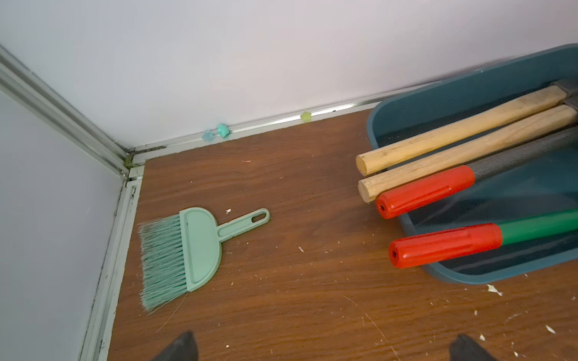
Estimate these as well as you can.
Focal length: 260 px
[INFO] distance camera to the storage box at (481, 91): 35.3 cm.
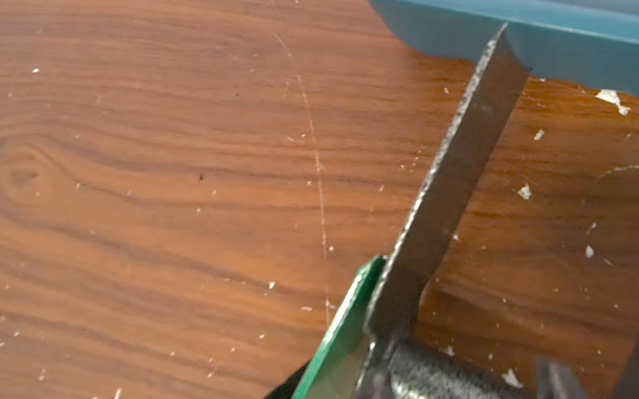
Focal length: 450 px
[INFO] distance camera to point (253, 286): 22.1 cm.
